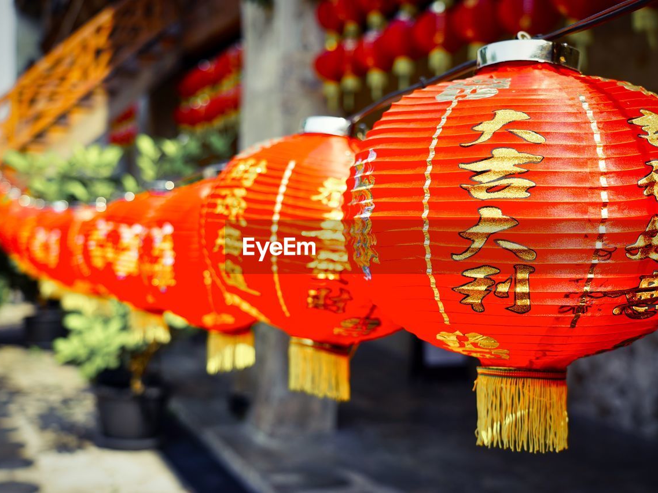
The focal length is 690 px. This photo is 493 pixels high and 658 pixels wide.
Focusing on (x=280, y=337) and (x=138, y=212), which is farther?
(x=280, y=337)

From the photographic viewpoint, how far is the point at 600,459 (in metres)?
5.38

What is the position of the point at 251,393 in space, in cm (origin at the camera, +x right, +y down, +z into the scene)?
(-68, 130, 610)

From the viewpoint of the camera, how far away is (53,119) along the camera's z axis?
7681mm

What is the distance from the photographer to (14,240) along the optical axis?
15.1 feet

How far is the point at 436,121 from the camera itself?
43.0 inches

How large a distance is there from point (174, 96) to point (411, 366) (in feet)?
15.9

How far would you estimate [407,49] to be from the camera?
438cm

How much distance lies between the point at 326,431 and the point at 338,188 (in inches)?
179

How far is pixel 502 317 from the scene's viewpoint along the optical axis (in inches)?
41.0

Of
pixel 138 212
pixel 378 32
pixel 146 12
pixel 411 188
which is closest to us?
pixel 411 188

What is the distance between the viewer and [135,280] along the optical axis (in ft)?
8.09

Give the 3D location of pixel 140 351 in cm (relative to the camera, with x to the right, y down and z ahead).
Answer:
(-153, 85, 561)

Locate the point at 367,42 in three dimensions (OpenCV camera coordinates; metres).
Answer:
(0.26, -1.37, 4.62)

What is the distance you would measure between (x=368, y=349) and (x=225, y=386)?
10.1 ft

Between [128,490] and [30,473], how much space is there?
85cm

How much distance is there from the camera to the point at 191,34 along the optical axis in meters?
7.85

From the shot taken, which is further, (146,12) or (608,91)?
(146,12)

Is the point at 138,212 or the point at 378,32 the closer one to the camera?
the point at 138,212

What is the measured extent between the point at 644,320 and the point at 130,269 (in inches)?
73.6

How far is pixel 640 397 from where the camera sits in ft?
20.5

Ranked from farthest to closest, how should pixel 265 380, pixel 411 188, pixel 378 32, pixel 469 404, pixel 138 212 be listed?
pixel 469 404 > pixel 265 380 > pixel 378 32 > pixel 138 212 > pixel 411 188

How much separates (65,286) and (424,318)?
326 centimetres
